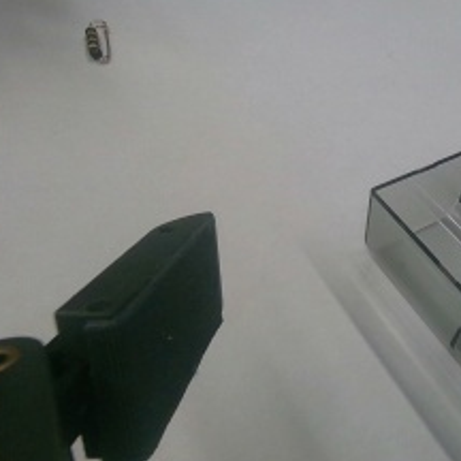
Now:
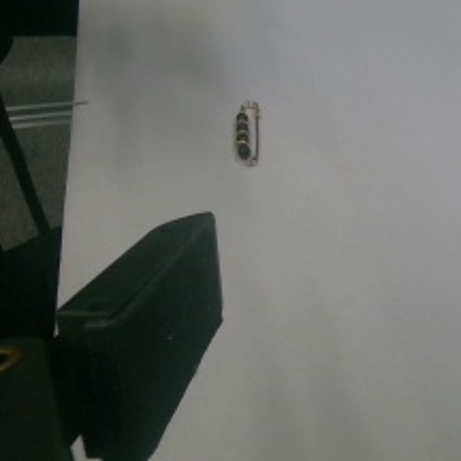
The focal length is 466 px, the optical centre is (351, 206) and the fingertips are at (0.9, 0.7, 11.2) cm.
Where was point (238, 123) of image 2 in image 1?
[87, 34]
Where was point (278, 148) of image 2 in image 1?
[130, 49]
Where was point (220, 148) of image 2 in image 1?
[74, 55]
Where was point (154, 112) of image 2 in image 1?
[5, 38]
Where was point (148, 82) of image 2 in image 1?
out of view
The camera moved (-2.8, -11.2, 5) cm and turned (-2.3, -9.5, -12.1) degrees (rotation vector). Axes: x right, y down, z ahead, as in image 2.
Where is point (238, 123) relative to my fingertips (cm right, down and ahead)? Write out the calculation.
Match in image 1: (87, 34)
Lens distortion: small
Without the rotation = (87, 34) rotated by (2.3, 9.5, 12.1) degrees = (217, -16)
Disparity in y = -16 − 123 = -139 px
Pixels from centre = -16 − 206 = -222 px
Depth = (focal length × move down − pixels from centre × move ahead) / disparity = (466 × (-11.2) − (-222) × 5) / (-139) = (-5219.2 − (-1110)) / (-139) = -4109.2 / (-139) = 29.6 cm
Right of the camera = (x − centre x) × depth / focal length = (238 − 351) × 29.6 / 466 = -7.2 cm
Down from the camera = (y − centre y) × depth / focal length = (123 − 206) × 29.6 / 466 = -5.3 cm
From the fingertips = (right, down, depth) − fingertips = (-7.2, -5.3, 29.6) − (0.9, 0.7, 11.2) = (-8.1, -6.0, 18.4) cm
Between the fingers? no
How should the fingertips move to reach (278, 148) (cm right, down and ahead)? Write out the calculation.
Match in image 1: (130, 49)
Lens distortion: small
Without the rotation = (130, 49) rotated by (2.3, 9.5, 12.1) degrees = (253, 4)
Disparity in y = 4 − 148 = -144 px
Pixels from centre = 4 − 206 = -202 px
Depth = (focal length × move down − pixels from centre × move ahead) / disparity = (466 × (-11.2) − (-202) × 5) / (-144) = (-5219.2 − (-1010)) / (-144) = -4209.2 / (-144) = 29.2 cm
Right of the camera = (x − centre x) × depth / focal length = (278 − 351) × 29.2 / 466 = -4.6 cm
Down from the camera = (y − centre y) × depth / focal length = (148 − 206) × 29.2 / 466 = -3.6 cm
From the fingertips = (right, down, depth) − fingertips = (-4.6, -3.6, 29.2) − (0.9, 0.7, 11.2) = (-5.5, -4.3, 18.0) cm
Between the fingers? no
